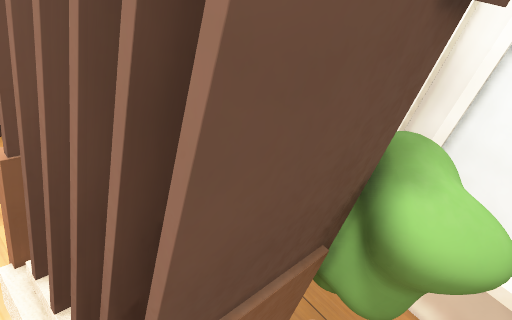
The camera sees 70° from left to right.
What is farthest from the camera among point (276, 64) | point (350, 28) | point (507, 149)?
point (507, 149)

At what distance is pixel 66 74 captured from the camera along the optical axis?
26.83 inches

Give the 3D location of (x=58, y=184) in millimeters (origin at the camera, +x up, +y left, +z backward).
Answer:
(-55, 440, -811)

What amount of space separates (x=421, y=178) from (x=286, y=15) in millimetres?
716

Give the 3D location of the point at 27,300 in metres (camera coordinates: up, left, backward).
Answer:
(-0.445, 0.724, -1.156)

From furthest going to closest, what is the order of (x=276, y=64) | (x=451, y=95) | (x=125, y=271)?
(x=451, y=95)
(x=125, y=271)
(x=276, y=64)

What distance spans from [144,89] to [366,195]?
29.04 inches

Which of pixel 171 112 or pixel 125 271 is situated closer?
pixel 171 112

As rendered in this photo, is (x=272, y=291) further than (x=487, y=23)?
No

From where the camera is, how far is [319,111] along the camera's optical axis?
1.779ft

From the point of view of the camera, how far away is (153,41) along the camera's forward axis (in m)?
0.441

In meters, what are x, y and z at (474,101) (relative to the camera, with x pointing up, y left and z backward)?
(0.249, -0.930, -1.552)

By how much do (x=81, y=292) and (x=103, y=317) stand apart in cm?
14.9

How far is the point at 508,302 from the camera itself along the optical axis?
1493 mm

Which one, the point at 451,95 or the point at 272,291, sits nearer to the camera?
the point at 272,291

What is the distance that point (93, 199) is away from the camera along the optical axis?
28.19 inches

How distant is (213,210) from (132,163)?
0.477 feet

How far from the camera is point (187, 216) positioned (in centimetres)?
45.3

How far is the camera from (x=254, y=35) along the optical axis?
350 millimetres

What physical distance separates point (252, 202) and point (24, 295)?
3.346 feet

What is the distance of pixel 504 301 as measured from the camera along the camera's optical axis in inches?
59.17

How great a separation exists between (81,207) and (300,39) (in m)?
0.540

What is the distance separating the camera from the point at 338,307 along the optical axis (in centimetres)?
199.1
